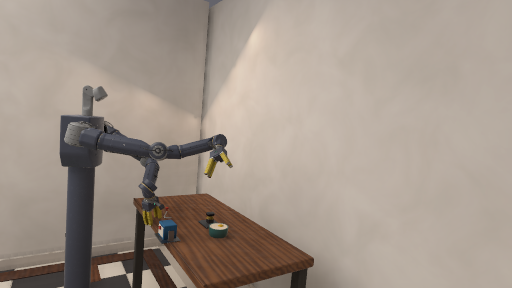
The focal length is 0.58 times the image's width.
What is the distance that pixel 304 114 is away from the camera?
6.550 ft

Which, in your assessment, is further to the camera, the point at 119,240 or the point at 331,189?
the point at 119,240

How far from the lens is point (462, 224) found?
1.210 m

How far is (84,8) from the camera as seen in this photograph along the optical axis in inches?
104.28

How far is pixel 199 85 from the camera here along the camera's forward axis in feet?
10.851

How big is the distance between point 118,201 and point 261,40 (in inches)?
80.94

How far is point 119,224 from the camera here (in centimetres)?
301.6

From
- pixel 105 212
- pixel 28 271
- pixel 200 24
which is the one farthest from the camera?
pixel 200 24

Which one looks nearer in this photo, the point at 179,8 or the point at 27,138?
the point at 27,138

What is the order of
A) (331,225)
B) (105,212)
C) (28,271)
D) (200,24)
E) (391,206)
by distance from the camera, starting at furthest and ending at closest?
(200,24) > (105,212) > (28,271) > (331,225) > (391,206)

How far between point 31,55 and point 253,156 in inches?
78.88

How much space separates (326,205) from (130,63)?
7.430ft

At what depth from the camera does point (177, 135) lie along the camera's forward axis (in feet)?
10.619

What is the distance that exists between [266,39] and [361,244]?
163.4 centimetres

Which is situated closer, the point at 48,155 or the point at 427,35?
the point at 427,35

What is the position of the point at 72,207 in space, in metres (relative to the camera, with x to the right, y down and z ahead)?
(-1.128, 0.390, 1.860)

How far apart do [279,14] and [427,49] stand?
3.969 feet

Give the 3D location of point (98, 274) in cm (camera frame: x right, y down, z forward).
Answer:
(-133.3, 110.5, 256.2)

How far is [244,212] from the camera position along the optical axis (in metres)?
2.590

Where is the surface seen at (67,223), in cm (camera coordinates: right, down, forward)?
(-117.1, 49.4, 188.0)

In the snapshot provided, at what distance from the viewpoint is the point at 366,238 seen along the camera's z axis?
1578mm

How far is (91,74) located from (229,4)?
143.6 cm

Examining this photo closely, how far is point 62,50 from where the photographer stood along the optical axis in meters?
2.597
